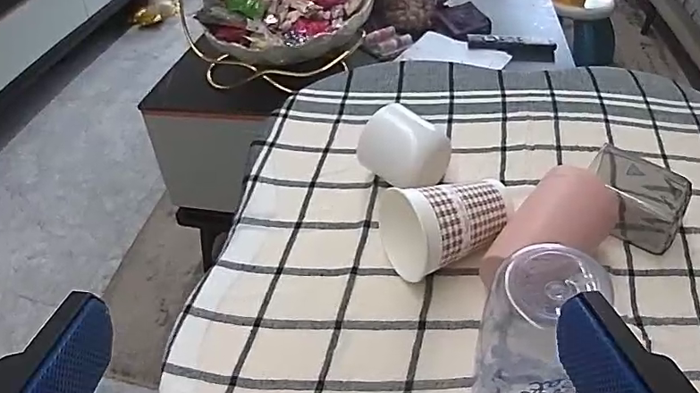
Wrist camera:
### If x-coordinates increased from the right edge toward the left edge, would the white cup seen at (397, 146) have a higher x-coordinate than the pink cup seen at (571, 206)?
Yes

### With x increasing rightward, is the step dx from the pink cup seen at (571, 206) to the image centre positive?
No

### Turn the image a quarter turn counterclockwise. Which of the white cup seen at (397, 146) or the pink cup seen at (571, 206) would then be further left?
The white cup

